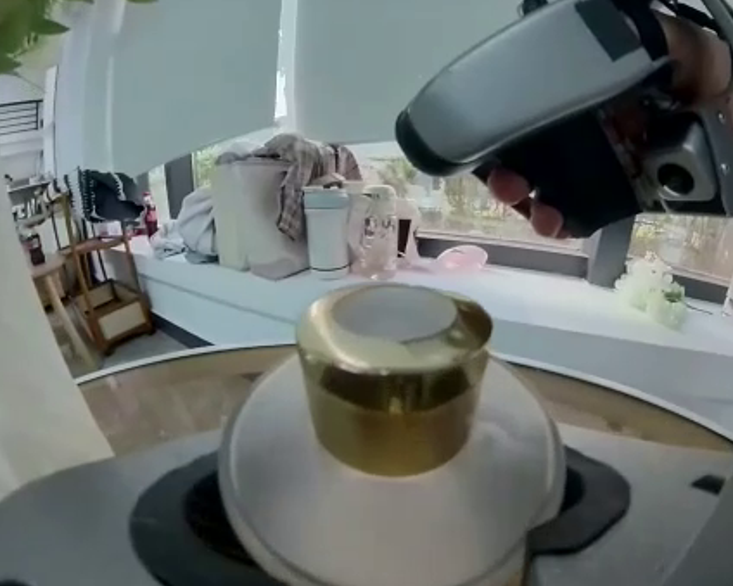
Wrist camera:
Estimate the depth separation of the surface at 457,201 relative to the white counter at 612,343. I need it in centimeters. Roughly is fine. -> 41 cm
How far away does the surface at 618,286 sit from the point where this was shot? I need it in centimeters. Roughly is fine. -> 44 cm
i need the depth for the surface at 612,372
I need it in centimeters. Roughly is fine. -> 32 cm
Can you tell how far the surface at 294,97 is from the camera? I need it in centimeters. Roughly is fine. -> 64 cm
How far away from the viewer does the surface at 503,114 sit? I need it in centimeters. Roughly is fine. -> 6 cm
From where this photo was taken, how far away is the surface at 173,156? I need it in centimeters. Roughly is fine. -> 94 cm
